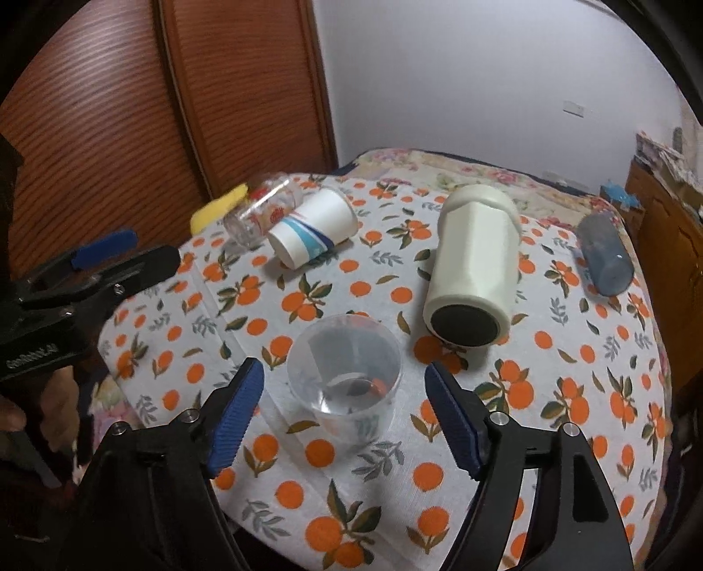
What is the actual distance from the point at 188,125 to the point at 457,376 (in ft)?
2.897

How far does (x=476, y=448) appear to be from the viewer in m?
0.064

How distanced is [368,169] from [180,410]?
114.4cm

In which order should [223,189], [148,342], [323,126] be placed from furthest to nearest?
[323,126] > [223,189] > [148,342]

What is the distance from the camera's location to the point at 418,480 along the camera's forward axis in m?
0.141

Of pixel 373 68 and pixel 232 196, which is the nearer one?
pixel 232 196

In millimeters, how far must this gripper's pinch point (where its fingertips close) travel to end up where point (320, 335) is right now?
29

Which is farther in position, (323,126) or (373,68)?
(373,68)

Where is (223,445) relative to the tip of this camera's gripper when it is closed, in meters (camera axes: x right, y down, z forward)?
(-0.039, 0.013, -0.060)

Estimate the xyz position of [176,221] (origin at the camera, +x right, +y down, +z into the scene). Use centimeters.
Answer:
(-52.6, -22.0, 71.4)

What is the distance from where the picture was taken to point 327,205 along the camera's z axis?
276mm

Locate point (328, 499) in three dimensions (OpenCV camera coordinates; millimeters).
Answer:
(-10, 135, 138)

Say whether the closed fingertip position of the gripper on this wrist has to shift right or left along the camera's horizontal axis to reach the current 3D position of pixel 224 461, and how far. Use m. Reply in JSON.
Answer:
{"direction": "left", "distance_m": 0.039}

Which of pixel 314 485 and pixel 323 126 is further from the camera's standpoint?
pixel 323 126

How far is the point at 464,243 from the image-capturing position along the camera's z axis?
187mm

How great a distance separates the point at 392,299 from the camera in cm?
25.2

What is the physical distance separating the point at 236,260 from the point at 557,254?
418 mm

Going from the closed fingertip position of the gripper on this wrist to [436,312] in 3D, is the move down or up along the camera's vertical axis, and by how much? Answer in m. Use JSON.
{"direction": "up", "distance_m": 0.021}

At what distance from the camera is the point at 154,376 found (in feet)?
0.698

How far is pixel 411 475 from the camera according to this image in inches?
5.67

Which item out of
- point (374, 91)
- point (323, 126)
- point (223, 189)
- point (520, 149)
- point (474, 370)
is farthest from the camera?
point (374, 91)

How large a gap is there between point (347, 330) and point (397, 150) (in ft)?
4.472

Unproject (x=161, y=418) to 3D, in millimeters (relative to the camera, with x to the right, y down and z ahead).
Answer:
(-164, 114, 181)

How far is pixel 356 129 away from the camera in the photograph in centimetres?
202.4

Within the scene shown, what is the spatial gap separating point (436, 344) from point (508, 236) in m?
0.108

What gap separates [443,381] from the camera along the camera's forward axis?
0.321 feet

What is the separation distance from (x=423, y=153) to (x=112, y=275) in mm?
1426
